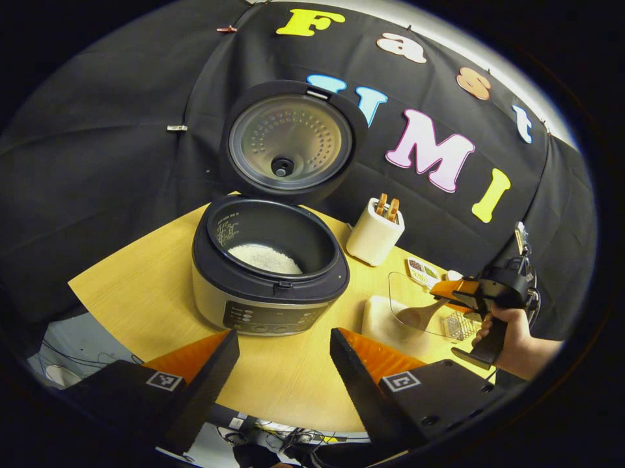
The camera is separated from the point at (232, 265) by 23 centimeters.
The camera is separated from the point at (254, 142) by 31 centimeters.
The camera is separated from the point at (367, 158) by 76 centimeters.
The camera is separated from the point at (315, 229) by 39 centimeters.
